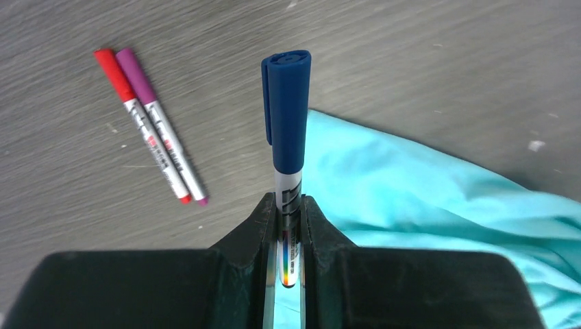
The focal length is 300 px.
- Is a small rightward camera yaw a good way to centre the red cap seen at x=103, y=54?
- No.
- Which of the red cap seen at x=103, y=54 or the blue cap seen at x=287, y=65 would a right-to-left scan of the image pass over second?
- The red cap.
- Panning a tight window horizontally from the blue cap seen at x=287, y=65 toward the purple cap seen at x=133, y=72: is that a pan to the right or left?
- Left.
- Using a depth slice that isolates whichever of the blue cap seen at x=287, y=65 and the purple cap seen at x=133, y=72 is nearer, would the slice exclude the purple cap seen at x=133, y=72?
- Yes.
